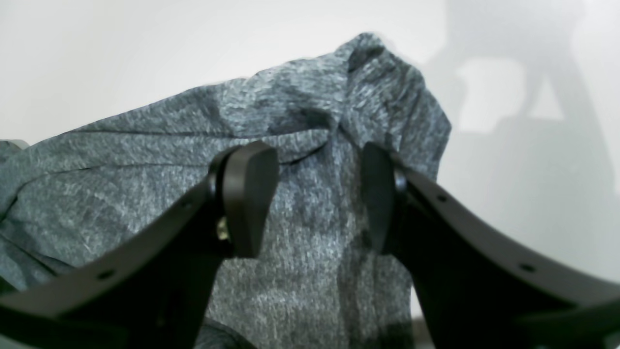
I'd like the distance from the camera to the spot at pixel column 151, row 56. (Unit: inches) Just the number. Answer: 5.9
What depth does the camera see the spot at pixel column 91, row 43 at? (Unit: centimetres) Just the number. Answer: 15.9
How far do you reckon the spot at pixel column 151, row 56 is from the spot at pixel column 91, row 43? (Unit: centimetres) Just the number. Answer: 4.5
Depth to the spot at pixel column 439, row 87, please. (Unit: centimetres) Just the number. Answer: 11.6
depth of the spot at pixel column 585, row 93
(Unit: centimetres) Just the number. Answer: 10.3
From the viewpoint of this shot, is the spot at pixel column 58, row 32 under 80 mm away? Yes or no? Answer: No.
